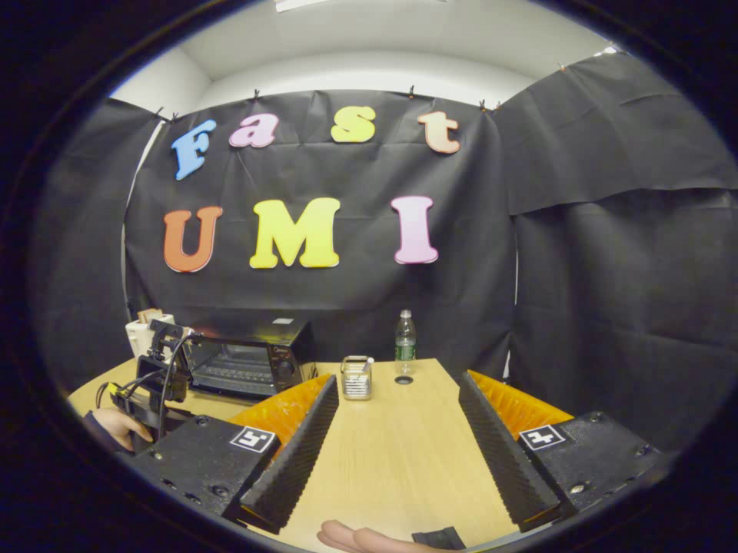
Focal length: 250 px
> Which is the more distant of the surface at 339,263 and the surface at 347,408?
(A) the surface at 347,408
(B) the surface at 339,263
(B)
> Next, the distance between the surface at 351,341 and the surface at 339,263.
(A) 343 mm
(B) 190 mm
(A)
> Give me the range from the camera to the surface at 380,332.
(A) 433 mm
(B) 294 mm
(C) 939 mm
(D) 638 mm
(C)
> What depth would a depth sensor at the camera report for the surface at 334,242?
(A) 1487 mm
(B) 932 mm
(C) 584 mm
(B)
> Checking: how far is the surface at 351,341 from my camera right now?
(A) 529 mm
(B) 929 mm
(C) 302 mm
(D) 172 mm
(B)
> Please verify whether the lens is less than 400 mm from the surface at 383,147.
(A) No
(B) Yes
(A)
